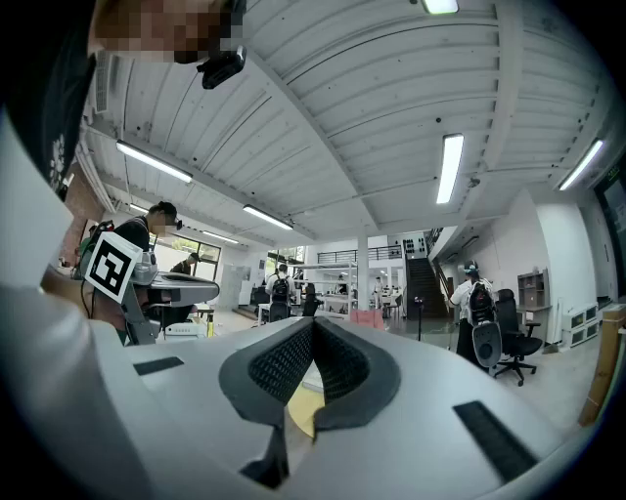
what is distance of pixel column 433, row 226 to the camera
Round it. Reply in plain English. From the lens, pixel column 433, row 226 is about 2.84 m away.
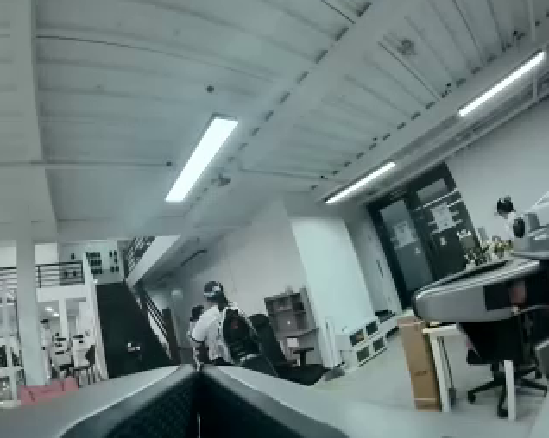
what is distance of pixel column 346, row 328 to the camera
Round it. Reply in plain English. From the lens, pixel column 346, row 328 is about 4.08 m away.
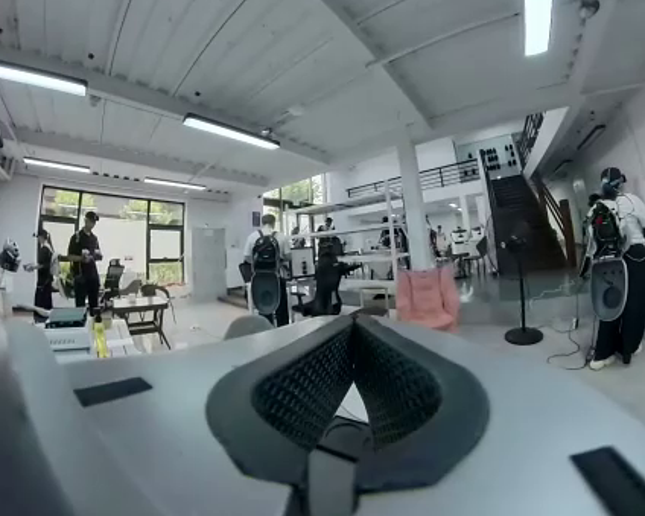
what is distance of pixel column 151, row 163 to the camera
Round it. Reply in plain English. From the lens, pixel column 151, row 163 is about 3.49 m away.
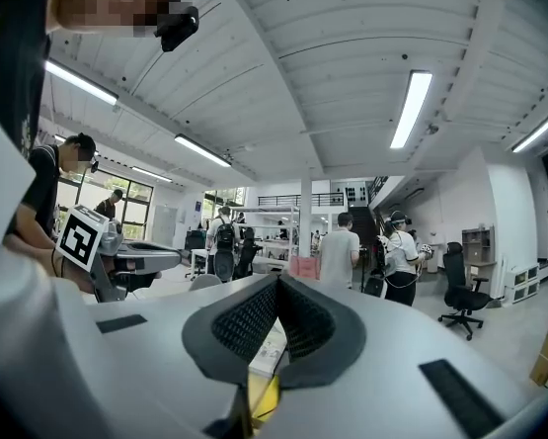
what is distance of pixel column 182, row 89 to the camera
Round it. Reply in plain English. From the lens, pixel column 182, row 89 is about 1.33 m away.
